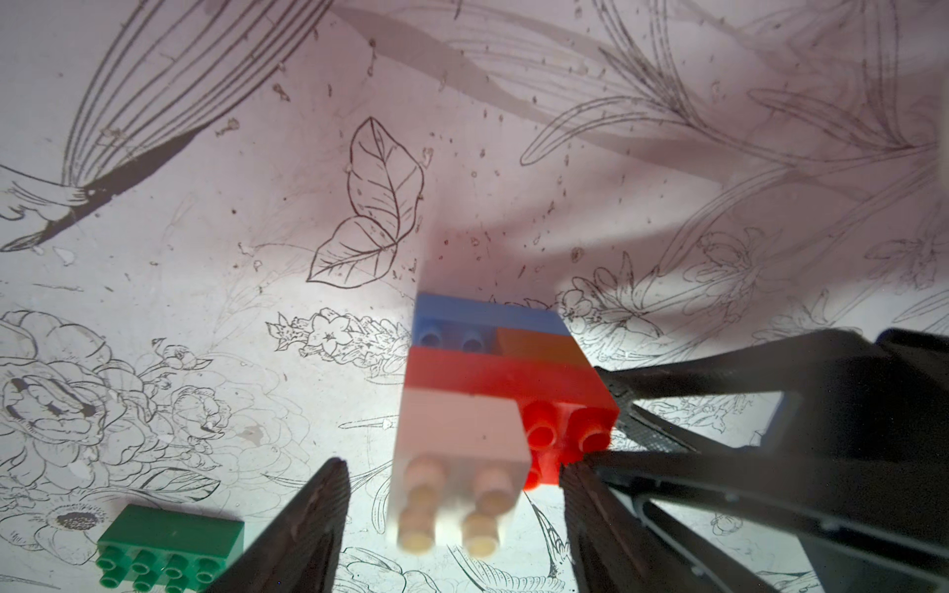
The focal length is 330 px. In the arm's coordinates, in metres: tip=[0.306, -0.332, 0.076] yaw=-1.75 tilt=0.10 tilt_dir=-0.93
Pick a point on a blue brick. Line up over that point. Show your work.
Blue brick: at (452, 322)
Going straight down, the gripper lands at: (460, 479)
Error right in the picture ≈ 0.001 m
Error up in the picture ≈ 0.024 m
Picture right, in the arm's axes = (cos(yaw), sin(yaw)) = (cos(-1.75), sin(-1.75)) = (-0.178, -0.984)
Picture up, in the arm's axes = (-sin(yaw), cos(yaw)) = (0.984, -0.178)
Move = error right · picture right + error up · picture up = 0.001 · (-0.178, -0.984) + 0.024 · (0.984, -0.178) = (0.023, -0.005) m
Target = tip + move = (0.306, -0.332) + (0.023, -0.005) = (0.329, -0.337) m
Distance to move = √(0.023² + (-0.005)²) = 0.024 m
Already lined up (within 0.02 m)? 0.024 ≥ 0.02, so no
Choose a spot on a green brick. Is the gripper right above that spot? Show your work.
Green brick: at (169, 548)
Going straight down, the gripper lands at: (460, 479)
Error right in the picture ≈ -0.151 m
Error up in the picture ≈ -0.103 m
Picture right, in the arm's axes = (cos(yaw), sin(yaw)) = (cos(-1.75), sin(-1.75)) = (-0.178, -0.984)
Picture up, in the arm's axes = (-sin(yaw), cos(yaw)) = (0.984, -0.178)
Move = error right · picture right + error up · picture up = -0.151 · (-0.178, -0.984) + (-0.103) · (0.984, -0.178) = (-0.074, 0.167) m
Target = tip + move = (0.306, -0.332) + (-0.074, 0.167) = (0.232, -0.165) m
Distance to move = √((-0.074)² + 0.167²) = 0.183 m
Lined up (within 0.02 m)? 0.183 ≥ 0.02, so no
